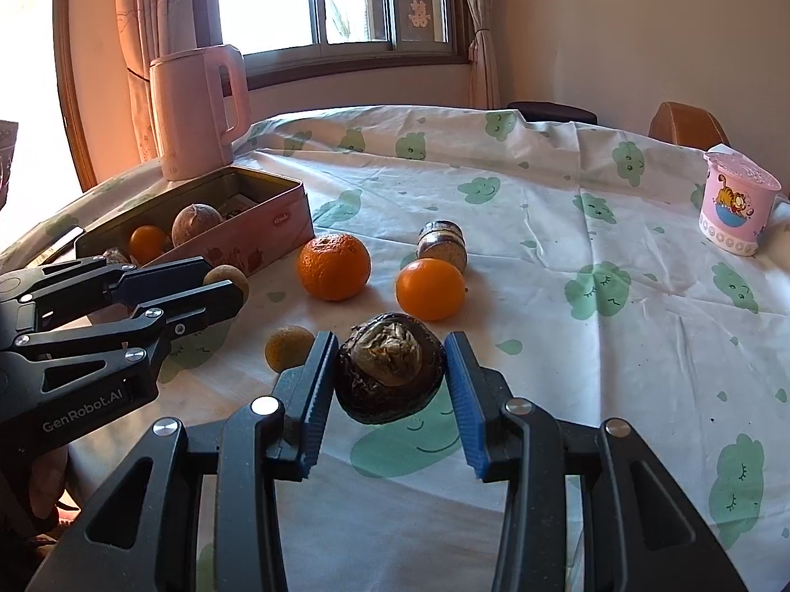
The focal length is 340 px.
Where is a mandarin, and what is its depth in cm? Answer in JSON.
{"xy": [333, 263], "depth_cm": 20.1}
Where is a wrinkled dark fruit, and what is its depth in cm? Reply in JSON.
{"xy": [391, 361], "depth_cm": 10.3}
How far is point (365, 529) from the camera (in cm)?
9.6
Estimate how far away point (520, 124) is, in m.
0.40
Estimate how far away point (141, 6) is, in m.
0.65
